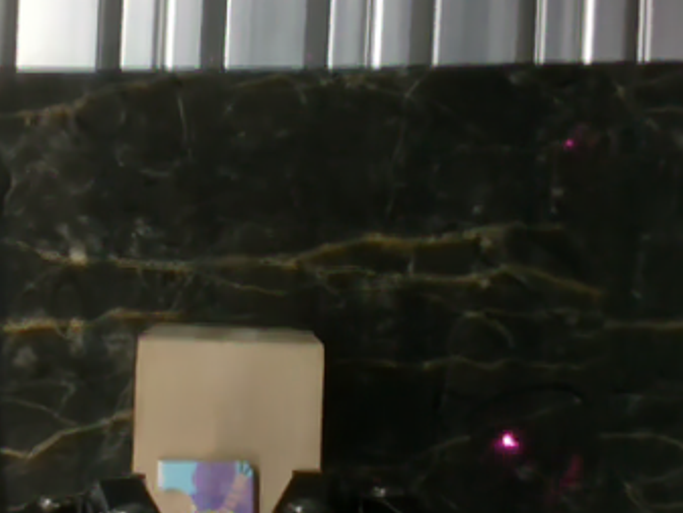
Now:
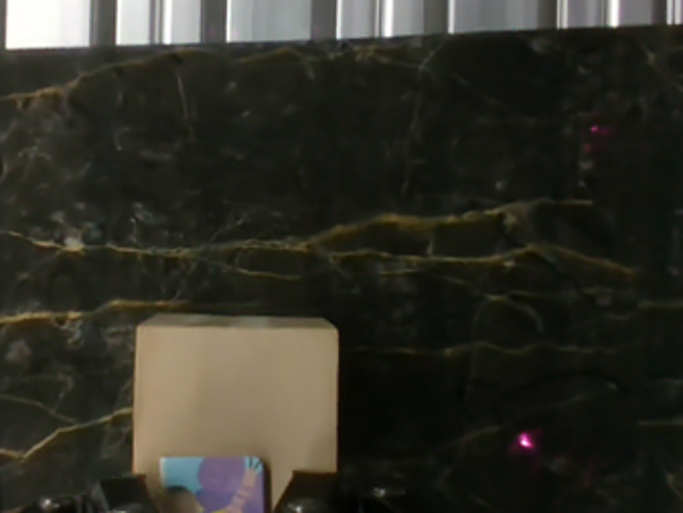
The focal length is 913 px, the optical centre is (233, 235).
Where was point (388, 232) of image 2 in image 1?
[372, 250]
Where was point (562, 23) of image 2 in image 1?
[539, 58]
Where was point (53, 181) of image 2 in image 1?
[59, 195]
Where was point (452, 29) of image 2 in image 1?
[437, 60]
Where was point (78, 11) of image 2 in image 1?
[85, 33]
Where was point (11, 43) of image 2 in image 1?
[21, 63]
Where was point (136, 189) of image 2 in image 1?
[137, 205]
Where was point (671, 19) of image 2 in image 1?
[641, 57]
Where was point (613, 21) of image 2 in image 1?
[586, 57]
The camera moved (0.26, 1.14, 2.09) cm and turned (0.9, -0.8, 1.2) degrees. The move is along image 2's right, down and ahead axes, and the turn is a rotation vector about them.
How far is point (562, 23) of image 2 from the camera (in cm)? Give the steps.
Match in image 1: (539, 58)
Lens distortion: small
Corrected for the turn = (539, 58) rotated by (-0.9, 0.8, -1.2) degrees = (549, 66)
Shift in y = 66 − 23 = 43 px
Pixels from centre = 66 − 235 = -169 px
Depth = (focal length × move down − pixels from centre × move ahead) / shift = (913 × 1.14 − (-169) × 2.09) / 43 = (1040.82 − (-353.21)) / 43 = 1394.03 / 43 = 32.4 cm
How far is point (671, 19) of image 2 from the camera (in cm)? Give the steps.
Match in image 1: (641, 57)
Lens distortion: small
Corrected for the turn = (641, 57) rotated by (-0.9, 0.8, -1.2) degrees = (651, 62)
Shift in y = 62 − 19 = 43 px
Pixels from centre = 62 − 235 = -173 px
Depth = (focal length × move down − pixels from centre × move ahead) / shift = (913 × 1.14 − (-173) × 2.09) / 43 = (1040.82 − (-361.57)) / 43 = 1402.39 / 43 = 32.6 cm
